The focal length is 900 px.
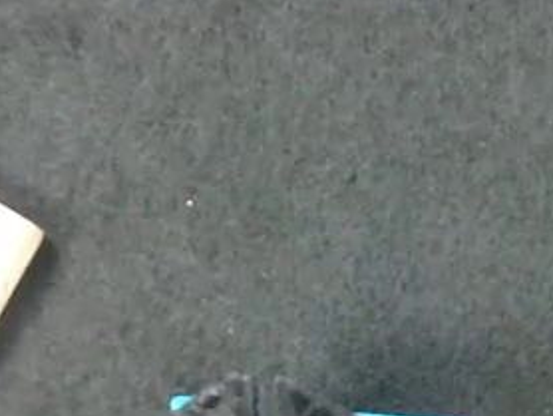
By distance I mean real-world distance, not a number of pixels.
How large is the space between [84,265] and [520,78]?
0.259ft

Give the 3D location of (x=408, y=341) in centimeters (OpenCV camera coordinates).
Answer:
(2.2, 2.2, 14.9)

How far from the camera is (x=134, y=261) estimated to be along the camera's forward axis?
150 mm

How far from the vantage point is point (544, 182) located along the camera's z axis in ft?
0.498

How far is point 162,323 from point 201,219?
0.060 feet

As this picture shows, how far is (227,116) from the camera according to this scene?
0.497ft

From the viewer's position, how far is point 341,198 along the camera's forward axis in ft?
0.495

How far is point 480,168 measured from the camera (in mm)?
152

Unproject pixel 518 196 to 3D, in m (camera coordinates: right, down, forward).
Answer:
(0.041, -0.002, 0.152)

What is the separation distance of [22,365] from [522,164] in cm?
8.9

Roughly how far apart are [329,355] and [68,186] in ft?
0.167

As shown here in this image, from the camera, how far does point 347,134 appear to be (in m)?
0.152

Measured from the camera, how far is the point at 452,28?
0.153 m

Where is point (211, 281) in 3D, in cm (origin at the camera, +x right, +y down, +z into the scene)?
(-1.1, 1.2, 14.9)

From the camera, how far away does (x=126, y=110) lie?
15.1 centimetres

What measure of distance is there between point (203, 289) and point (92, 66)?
0.133 ft

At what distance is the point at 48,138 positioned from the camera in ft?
0.495

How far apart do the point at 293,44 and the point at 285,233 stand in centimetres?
3.1
